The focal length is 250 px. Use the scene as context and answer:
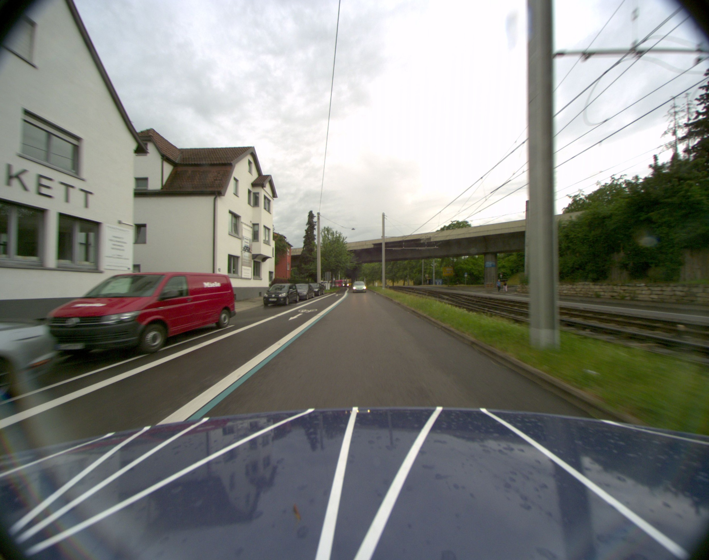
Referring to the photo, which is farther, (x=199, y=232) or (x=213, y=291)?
(x=199, y=232)

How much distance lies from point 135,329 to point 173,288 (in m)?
1.71

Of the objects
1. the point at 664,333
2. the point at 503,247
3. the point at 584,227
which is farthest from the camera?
the point at 503,247

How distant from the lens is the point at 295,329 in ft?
29.4

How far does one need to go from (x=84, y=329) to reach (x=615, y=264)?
106 ft

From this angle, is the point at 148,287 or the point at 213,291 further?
the point at 213,291

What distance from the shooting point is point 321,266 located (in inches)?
1314

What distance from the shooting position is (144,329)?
543cm

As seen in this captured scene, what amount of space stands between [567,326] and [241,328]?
1125 cm

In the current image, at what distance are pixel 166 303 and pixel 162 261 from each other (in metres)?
13.6

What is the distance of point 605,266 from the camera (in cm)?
2131

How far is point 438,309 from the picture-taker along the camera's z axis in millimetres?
10618

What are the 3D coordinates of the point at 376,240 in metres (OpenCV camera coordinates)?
(4.22, -8.79, 51.87)

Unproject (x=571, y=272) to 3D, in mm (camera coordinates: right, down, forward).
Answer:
(21414, -991, 24698)

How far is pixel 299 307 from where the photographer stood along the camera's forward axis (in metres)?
16.0

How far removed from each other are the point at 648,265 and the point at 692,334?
56.6ft

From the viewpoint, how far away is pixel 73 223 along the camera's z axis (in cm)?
854

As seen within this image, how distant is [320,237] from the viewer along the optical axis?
3338 centimetres

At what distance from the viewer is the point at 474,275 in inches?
2875

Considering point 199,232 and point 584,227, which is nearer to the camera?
point 199,232

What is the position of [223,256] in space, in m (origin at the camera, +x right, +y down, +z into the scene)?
(-9.11, -1.83, 17.12)

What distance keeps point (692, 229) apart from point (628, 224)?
318cm

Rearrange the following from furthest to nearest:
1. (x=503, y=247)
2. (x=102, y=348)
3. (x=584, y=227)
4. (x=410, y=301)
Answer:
(x=503, y=247), (x=584, y=227), (x=410, y=301), (x=102, y=348)
